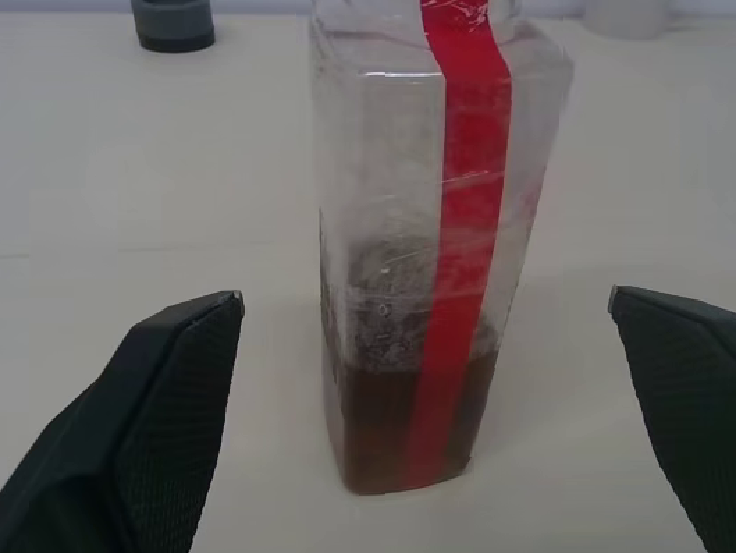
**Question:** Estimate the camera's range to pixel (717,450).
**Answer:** 7.2 cm.

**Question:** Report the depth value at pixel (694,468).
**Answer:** 7.7 cm.

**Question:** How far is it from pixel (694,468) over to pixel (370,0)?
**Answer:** 9.3 cm.

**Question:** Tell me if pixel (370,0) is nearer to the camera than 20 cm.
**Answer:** Yep.

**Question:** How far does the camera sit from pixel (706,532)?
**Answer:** 7.5 cm.

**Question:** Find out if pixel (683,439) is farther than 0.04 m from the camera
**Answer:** Yep.

